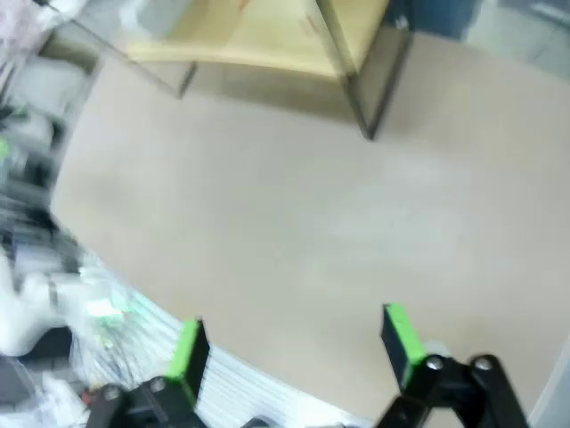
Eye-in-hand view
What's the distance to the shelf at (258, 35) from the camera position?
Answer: approx. 0.35 m
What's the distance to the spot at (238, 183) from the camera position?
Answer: approx. 0.53 m
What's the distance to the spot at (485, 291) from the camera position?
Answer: approx. 0.36 m
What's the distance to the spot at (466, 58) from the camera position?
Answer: approx. 0.40 m
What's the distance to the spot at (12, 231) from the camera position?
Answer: approx. 1.63 m
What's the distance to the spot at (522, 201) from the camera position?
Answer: approx. 0.35 m
